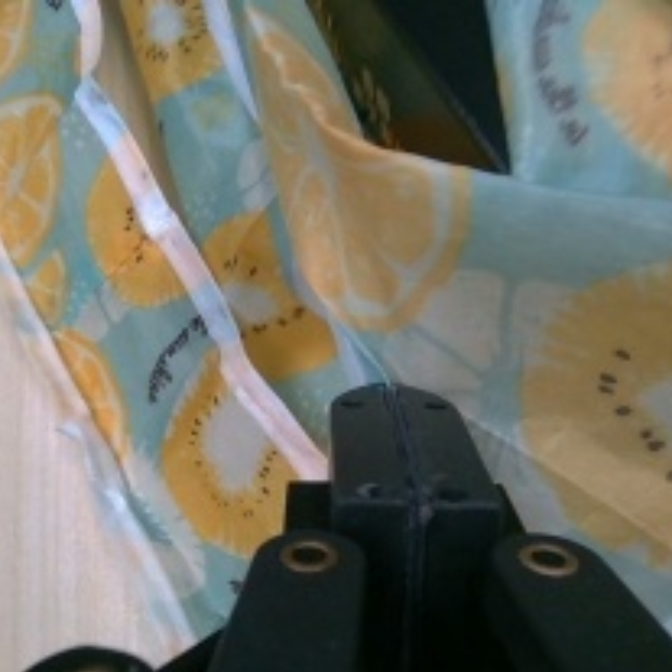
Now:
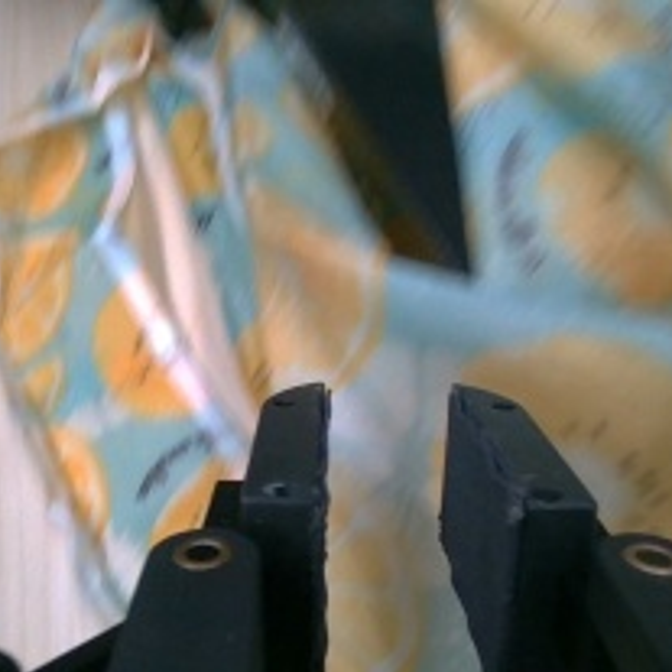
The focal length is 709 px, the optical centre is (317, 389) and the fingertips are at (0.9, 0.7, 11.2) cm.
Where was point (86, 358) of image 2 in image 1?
[83, 245]
